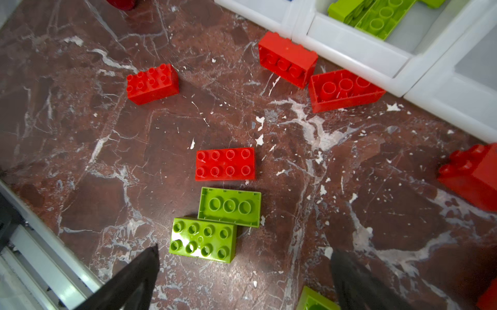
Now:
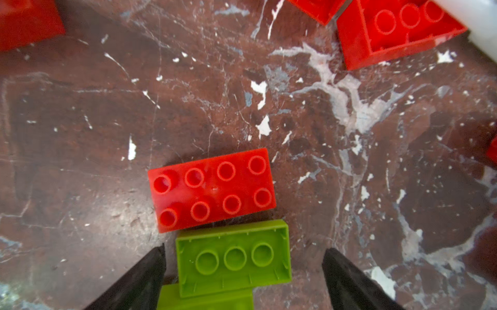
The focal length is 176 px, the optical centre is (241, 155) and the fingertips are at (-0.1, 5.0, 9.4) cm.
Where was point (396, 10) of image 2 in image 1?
[337, 82]
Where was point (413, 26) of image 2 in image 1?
[348, 89]
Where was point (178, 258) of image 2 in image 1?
[201, 196]
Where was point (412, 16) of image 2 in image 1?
[347, 84]
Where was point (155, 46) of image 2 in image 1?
[213, 98]
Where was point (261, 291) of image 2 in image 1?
[243, 238]
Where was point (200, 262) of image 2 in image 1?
[211, 203]
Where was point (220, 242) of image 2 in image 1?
[223, 194]
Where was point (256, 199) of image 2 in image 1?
[242, 170]
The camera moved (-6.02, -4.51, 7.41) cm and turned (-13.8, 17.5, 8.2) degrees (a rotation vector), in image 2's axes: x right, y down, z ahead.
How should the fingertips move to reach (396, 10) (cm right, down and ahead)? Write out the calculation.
In image 1: (337, 82)
Lens distortion: small
Without the rotation = (337, 82) rotated by (13.8, -17.5, -8.2) degrees = (270, 27)
Shift in x = 270 − 396 = -126 px
Pixels from centre = 270 − 241 = 29 px
Depth = (focal length × move right − pixels from centre × move ahead) ÷ shift = (176 × (-6.02) − 29 × 7.41) ÷ (-126) = (-1059.52 − 214.89) ÷ (-126) = -1274.41 ÷ (-126) = 10.1 cm
Right of the camera ≈ 8.9 cm
Down from the camera ≈ -7.8 cm
Offset = (right, down, depth) − fingertips = (8.9, -7.8, 10.1) − (-0.1, 5.0, 9.4) = (9.0, -12.8, 0.7) cm
Between the fingers? no
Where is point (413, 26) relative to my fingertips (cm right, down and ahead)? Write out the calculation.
In image 1: (348, 89)
Lens distortion: small
Without the rotation = (348, 89) rotated by (13.8, -17.5, -8.2) degrees = (280, 35)
Shift in x = 280 − 413 = -133 px
Pixels from centre = 280 − 241 = 39 px
Depth = (focal length × move right − pixels from centre × move ahead) ÷ shift = (176 × (-6.02) − 39 × 7.41) ÷ (-133) = (-1059.52 − 288.99) ÷ (-133) = -1348.51 ÷ (-133) = 10.1 cm
Right of the camera ≈ 9.9 cm
Down from the camera ≈ -7.0 cm
Offset = (right, down, depth) − fingertips = (9.9, -7.0, 10.1) − (-0.1, 5.0, 9.4) = (10.0, -12.0, 0.7) cm
Between the fingers? no
